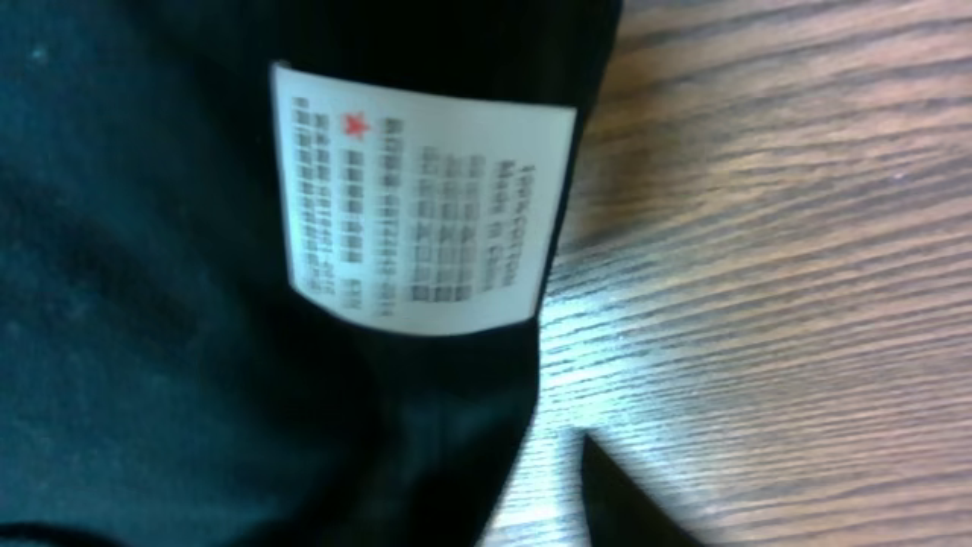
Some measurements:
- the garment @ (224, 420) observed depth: 0.13 m
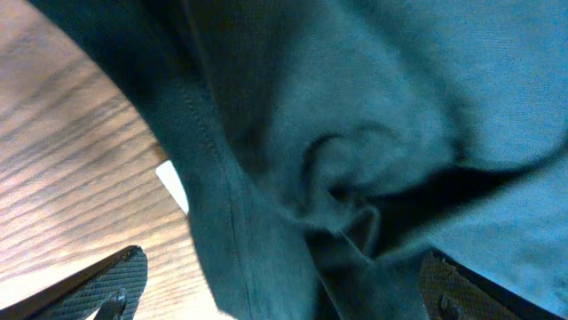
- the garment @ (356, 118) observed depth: 0.11 m
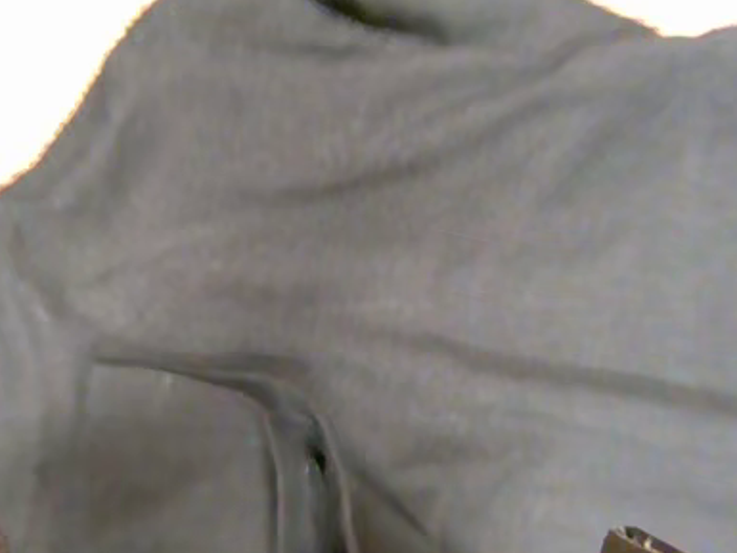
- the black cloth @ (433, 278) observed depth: 0.23 m
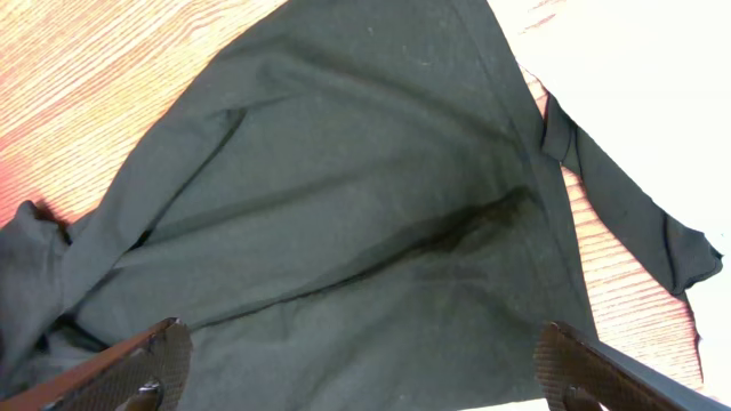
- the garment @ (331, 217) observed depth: 0.28 m
